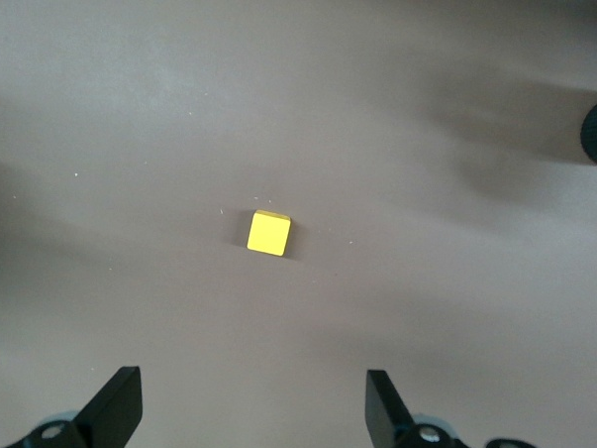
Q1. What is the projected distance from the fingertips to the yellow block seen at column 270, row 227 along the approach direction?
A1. 353mm along the approach axis.

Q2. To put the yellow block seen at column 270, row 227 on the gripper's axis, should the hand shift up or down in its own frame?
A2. Go up.

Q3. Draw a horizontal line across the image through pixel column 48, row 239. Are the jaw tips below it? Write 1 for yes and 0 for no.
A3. 1.

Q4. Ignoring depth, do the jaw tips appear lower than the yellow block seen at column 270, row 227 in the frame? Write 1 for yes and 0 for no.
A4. 1.

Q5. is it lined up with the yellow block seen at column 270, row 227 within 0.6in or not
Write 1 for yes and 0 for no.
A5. 0

